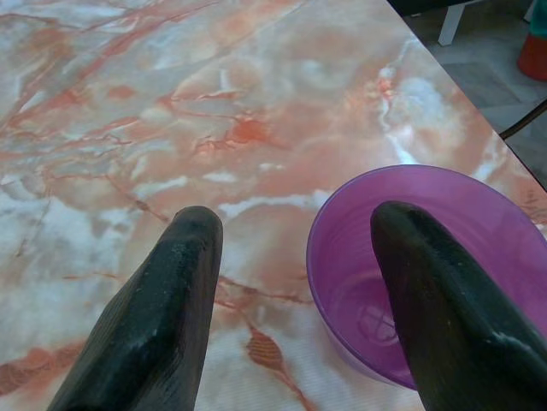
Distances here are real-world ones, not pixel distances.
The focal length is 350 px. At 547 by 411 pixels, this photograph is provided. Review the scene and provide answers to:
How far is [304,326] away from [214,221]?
107mm

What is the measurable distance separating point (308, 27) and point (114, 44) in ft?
0.631

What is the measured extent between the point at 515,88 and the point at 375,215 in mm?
1434

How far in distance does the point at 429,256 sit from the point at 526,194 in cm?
18.1

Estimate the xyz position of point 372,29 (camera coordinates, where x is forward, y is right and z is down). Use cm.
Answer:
(31.3, 8.5, -16.0)

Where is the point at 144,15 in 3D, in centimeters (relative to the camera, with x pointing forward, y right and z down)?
(36.7, -14.4, -20.3)

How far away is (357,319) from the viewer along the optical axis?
175 millimetres

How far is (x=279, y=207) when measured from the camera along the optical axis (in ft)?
0.720

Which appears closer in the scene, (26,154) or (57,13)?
(26,154)

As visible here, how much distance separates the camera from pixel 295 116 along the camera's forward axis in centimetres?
26.2

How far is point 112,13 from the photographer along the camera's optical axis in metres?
0.377

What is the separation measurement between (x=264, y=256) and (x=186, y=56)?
21.9 centimetres

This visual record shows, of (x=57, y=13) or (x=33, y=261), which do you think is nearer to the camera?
(x=33, y=261)

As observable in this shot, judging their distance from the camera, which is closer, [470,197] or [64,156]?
[470,197]

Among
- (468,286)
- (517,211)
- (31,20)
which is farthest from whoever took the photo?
(31,20)

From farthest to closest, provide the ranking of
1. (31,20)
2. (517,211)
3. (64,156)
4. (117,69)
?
(31,20), (117,69), (64,156), (517,211)

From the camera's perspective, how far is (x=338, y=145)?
0.243m

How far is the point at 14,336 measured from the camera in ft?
0.626

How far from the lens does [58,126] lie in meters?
0.284

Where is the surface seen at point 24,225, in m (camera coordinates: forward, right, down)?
(0.231, -0.171, 0.014)

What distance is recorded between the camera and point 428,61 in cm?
28.2

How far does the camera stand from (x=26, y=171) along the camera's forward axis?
0.849 ft

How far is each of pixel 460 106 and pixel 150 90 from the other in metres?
0.249
